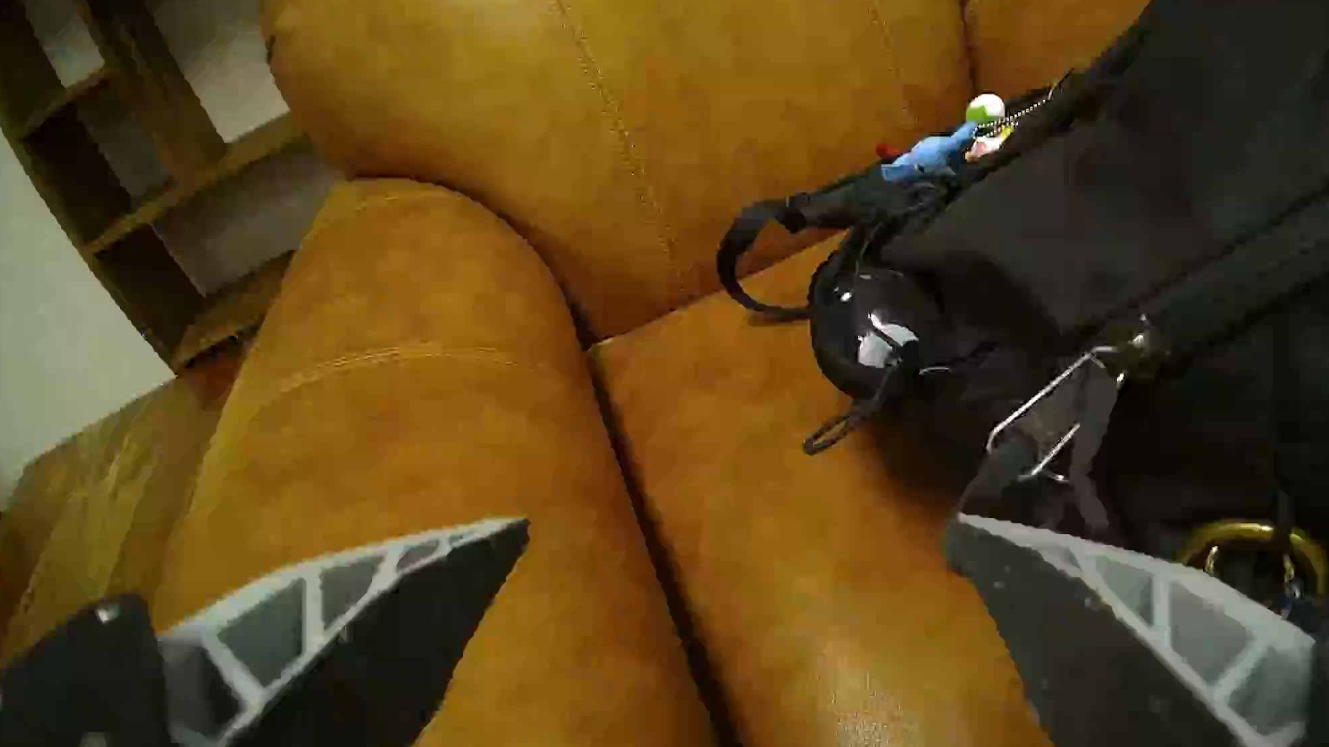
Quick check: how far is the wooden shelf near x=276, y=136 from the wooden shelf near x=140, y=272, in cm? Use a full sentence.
The wooden shelf near x=276, y=136 and the wooden shelf near x=140, y=272 sit about 49.8 centimeters from each other.
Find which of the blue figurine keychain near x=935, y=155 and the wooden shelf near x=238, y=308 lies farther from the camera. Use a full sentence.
Measured from the camera, the farther of the blue figurine keychain near x=935, y=155 and the wooden shelf near x=238, y=308 is the wooden shelf.
